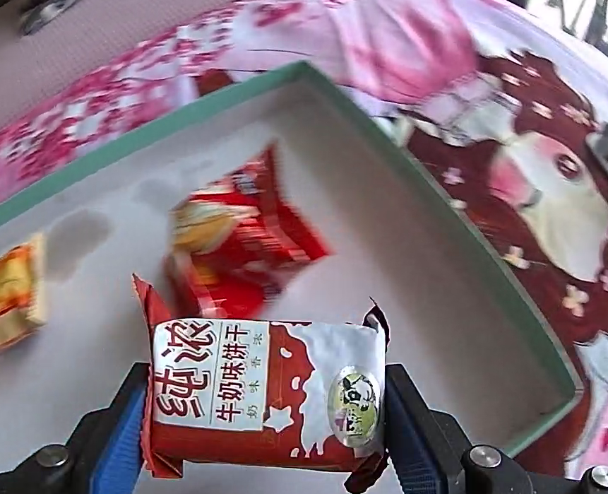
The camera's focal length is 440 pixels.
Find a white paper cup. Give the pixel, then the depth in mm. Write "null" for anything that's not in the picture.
null
Do you see a red biscuit packet anywhere? Answer yes or no.
yes
What is the depth value of point (250, 63)? No need to be exact.
306 millimetres
